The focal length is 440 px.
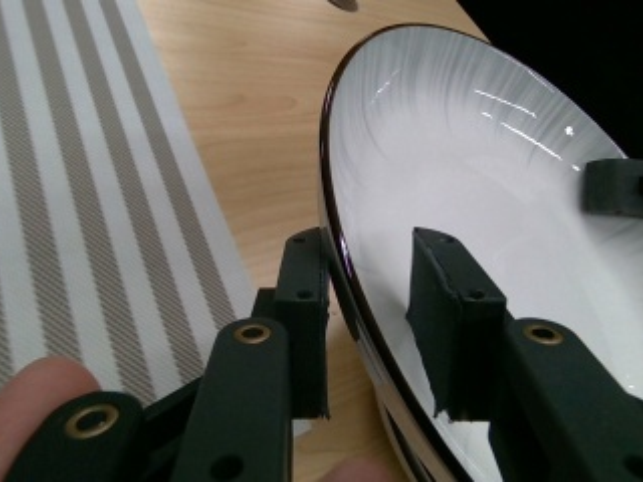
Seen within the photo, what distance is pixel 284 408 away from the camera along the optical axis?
0.055 metres

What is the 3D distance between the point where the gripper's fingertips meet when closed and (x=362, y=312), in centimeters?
3.9

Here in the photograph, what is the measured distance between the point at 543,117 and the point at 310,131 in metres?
0.170

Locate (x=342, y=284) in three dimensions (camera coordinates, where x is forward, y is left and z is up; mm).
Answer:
(83, -4, -8)

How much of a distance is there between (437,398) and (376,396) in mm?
154

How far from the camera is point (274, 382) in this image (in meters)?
0.059

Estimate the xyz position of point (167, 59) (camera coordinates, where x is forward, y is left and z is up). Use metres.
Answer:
(0.298, 0.104, 0.124)

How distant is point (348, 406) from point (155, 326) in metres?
0.101

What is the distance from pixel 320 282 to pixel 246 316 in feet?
0.480

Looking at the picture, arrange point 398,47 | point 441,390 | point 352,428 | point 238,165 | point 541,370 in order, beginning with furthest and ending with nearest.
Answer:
1. point 238,165
2. point 352,428
3. point 398,47
4. point 441,390
5. point 541,370

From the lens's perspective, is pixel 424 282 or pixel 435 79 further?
pixel 435 79

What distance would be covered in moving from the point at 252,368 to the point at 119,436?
1.8 cm

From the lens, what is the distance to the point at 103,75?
0.870 feet

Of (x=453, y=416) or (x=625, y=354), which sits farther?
(x=625, y=354)

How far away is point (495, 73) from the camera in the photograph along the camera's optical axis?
7.23 inches

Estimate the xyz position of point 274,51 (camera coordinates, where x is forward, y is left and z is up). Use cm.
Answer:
(35.8, 3.9, 15.6)

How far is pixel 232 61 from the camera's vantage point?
1.074 ft

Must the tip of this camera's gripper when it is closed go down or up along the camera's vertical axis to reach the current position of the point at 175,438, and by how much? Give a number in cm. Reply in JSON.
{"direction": "down", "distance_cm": 2.1}

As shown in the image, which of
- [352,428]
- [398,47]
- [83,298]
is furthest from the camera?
[352,428]

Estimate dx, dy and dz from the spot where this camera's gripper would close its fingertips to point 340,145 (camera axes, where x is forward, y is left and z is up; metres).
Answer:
(0.006, 0.007, 0.034)

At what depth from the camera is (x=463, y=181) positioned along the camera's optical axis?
0.174 m

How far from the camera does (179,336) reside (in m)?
0.201

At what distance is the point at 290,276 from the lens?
83 millimetres

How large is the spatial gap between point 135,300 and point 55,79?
143mm

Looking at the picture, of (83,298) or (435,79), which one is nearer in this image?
(435,79)

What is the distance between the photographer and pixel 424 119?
170 mm

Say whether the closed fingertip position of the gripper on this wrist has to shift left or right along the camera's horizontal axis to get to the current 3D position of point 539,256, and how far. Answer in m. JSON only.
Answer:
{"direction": "right", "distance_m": 0.076}
